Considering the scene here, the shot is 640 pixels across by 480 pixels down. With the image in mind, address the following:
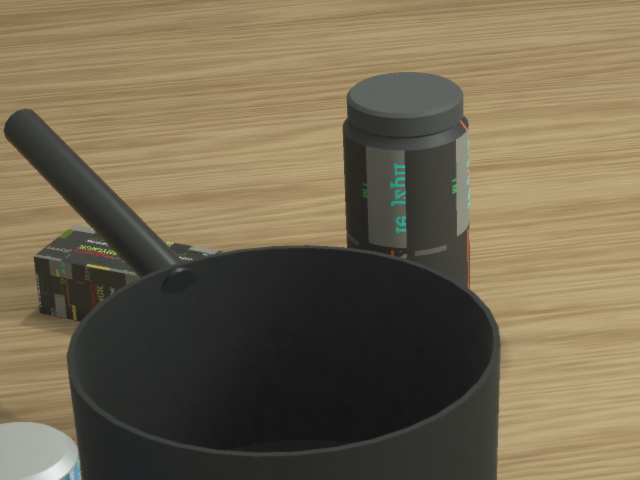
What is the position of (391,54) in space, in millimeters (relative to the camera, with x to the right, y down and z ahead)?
(55, -143, 1609)

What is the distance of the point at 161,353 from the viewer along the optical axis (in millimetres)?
1050

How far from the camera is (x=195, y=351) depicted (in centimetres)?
106.3

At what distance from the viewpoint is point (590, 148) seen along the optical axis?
1.435m

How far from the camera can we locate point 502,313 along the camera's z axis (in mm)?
1225

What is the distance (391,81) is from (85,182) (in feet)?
0.637

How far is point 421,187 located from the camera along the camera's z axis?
3.795 feet

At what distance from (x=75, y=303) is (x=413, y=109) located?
0.784 ft

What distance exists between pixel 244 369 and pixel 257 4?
0.696 m

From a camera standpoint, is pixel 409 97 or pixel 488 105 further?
pixel 488 105

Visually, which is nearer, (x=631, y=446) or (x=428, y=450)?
(x=428, y=450)

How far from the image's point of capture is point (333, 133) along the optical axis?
1.475 meters

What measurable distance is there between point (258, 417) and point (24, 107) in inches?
20.54

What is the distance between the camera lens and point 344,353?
107.4 centimetres

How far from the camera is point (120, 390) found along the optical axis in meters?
1.031

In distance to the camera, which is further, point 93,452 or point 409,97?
point 409,97

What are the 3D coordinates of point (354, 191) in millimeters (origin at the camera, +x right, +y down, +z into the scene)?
(19, -27, 1175)

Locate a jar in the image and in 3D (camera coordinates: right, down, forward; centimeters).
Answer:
[409,170], at (4.9, -3.8, 115.1)
